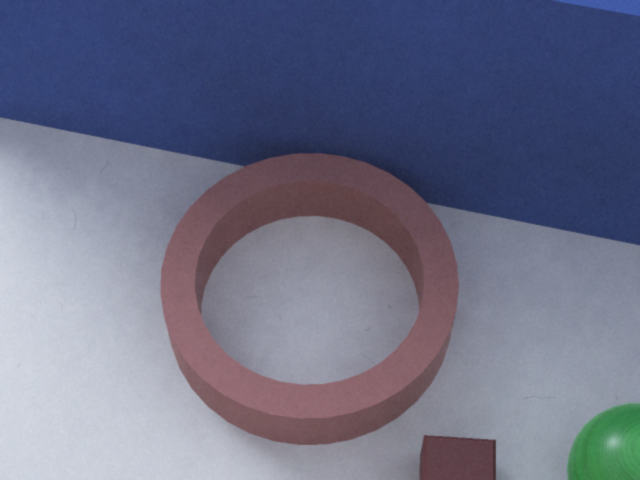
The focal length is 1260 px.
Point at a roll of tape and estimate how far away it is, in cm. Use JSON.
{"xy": [322, 197], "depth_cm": 44.6}
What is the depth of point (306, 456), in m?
0.41
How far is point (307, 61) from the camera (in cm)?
40.3
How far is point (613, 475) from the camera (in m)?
0.37
